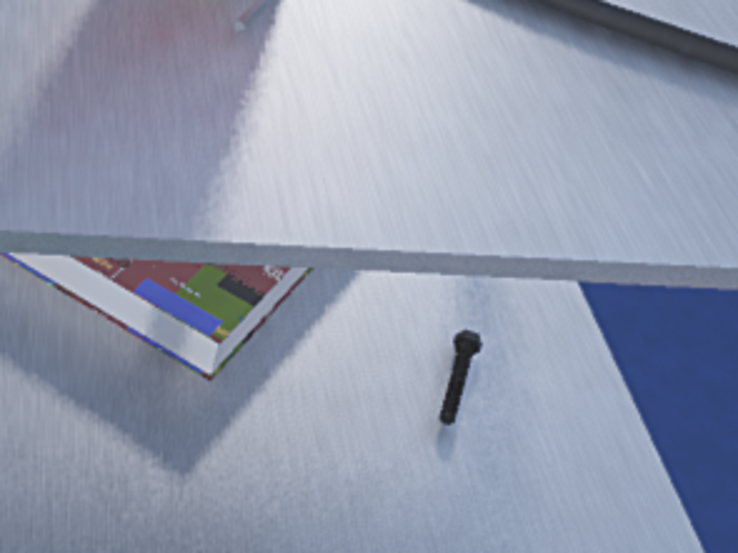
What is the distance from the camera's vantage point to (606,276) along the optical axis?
0.838 feet

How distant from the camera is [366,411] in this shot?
1.374 feet

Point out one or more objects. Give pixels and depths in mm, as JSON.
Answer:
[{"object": "bolt", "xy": [459, 376], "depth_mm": 434}]

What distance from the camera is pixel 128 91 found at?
255mm

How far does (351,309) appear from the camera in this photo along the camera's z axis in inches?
17.94

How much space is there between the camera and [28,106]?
0.242 metres
